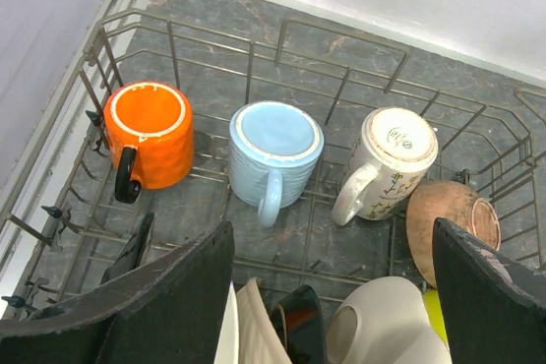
> the ribbed glossy orange mug @ (149, 116) less than 500 mm from the end effector fingertips
Yes
> Compute the lateral displacement of the white patterned mug @ (393, 157) from the center of the fingertips. Use mm.
right 61
> How far should the end effector advance along its axis to be level with the smooth light-blue mug @ (276, 138)? Use mm.
243
> How far should I advance the hand so its fingertips are level with the white patterned mug @ (393, 157)? Use mm.
212
